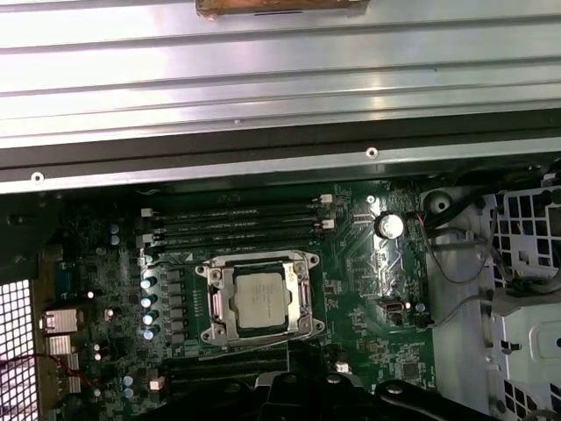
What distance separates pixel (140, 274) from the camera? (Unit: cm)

Approximately 28.7 cm.

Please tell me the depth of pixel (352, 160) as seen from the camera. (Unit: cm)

Approximately 14.4 cm.

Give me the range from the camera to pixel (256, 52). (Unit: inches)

Approximately 12.0 in.

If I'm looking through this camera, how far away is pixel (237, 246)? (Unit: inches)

Approximately 11.3 in.

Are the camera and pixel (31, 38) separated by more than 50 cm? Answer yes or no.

No.

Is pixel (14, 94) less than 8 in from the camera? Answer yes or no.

No.

